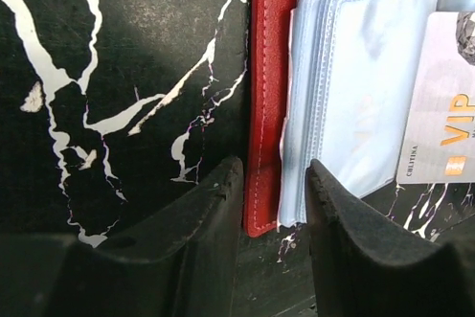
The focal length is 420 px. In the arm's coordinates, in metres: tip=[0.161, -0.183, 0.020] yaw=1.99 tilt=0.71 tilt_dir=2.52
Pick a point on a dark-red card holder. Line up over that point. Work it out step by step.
Dark-red card holder: at (267, 71)
Going straight down, the gripper lands at: (268, 160)
Gap right in the image ≈ 0.001 m
Gap up in the image ≈ 0.035 m
Image right, in the arm's axes = (cos(yaw), sin(yaw)) = (cos(1.99), sin(1.99)) = (-0.407, 0.913)
Image up, in the arm's axes = (-sin(yaw), cos(yaw)) = (-0.913, -0.407)
Move = gap right × image right + gap up × image up = 0.001 × (-0.407, 0.913) + 0.035 × (-0.913, -0.407) = (-0.032, -0.013) m
New position = tip + move = (0.161, -0.183) + (-0.032, -0.013) = (0.129, -0.196) m
Length of the move = √((-0.032)² + (-0.013)²) = 0.035 m
Already lined up (within 0.02 m)? 0.035 ≥ 0.02, so no
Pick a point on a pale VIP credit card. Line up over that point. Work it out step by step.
Pale VIP credit card: at (473, 109)
Going straight down, the gripper lands at: (268, 160)
Gap right in the image ≈ 0.092 m
Gap up in the image ≈ 0.001 m
Image right, in the arm's axes = (cos(yaw), sin(yaw)) = (cos(1.99), sin(1.99)) = (-0.407, 0.913)
Image up, in the arm's axes = (-sin(yaw), cos(yaw)) = (-0.913, -0.407)
Move = gap right × image right + gap up × image up = 0.092 × (-0.407, 0.913) + 0.001 × (-0.913, -0.407) = (-0.038, 0.084) m
New position = tip + move = (0.161, -0.183) + (-0.038, 0.084) = (0.123, -0.099) m
Length of the move = √((-0.038)² + 0.084²) = 0.092 m
Already lined up (within 0.02 m)? 0.092 ≥ 0.02, so no
